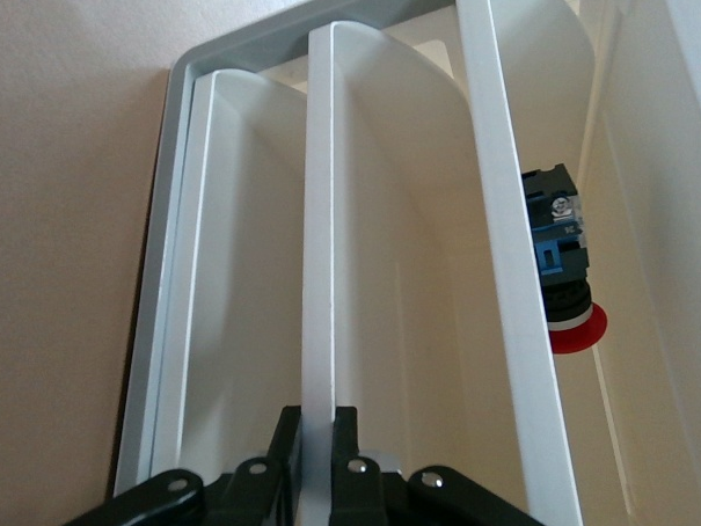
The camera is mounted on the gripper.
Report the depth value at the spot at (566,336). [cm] 19.6 centimetres.
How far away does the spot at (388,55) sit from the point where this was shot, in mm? 215 millimetres.
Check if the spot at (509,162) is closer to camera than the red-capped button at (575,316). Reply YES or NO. YES.
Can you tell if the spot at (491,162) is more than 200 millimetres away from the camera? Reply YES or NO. NO.
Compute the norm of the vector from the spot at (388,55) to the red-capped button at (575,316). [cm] 14.8 centimetres.
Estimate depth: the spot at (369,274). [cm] 21.1 centimetres.
